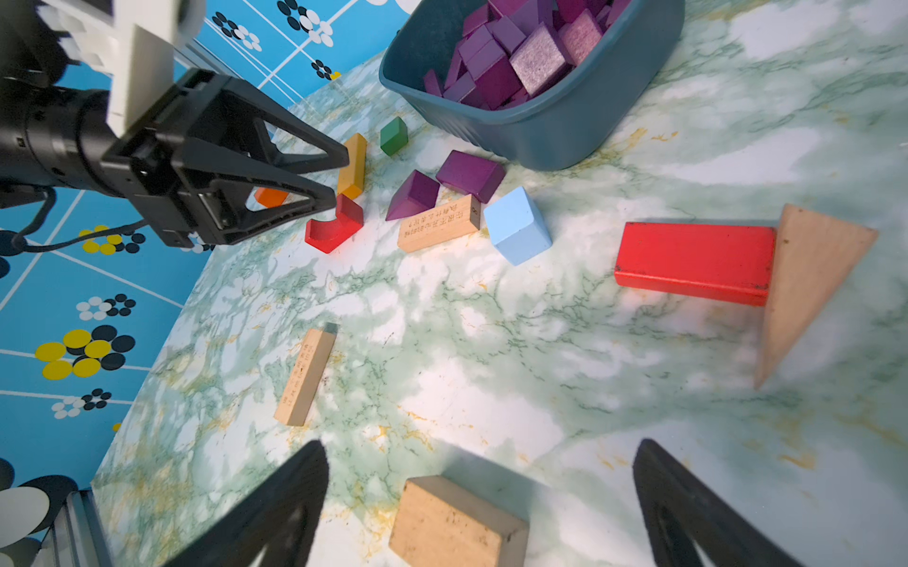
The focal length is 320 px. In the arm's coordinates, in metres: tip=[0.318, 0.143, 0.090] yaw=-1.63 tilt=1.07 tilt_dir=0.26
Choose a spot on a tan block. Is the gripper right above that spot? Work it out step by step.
Tan block: at (457, 525)
Spot straight below the gripper: (555, 464)
Gap right in the image ≈ -0.038 m
Gap up in the image ≈ -0.022 m
Image right, in the arm's axes = (cos(yaw), sin(yaw)) = (cos(-1.63), sin(-1.63)) = (-0.059, -0.998)
Image up, in the arm's axes = (-sin(yaw), cos(yaw)) = (0.998, -0.059)
Move = gap right × image right + gap up × image up = -0.038 × (-0.059, -0.998) + (-0.022) × (0.998, -0.059) = (-0.020, 0.039) m
Goal = tip + move = (0.318, 0.143) + (-0.020, 0.039) = (0.298, 0.182) m
Distance to move = √((-0.020)² + 0.039²) = 0.044 m
Lined up (within 0.02 m)? 0.044 ≥ 0.02, so no
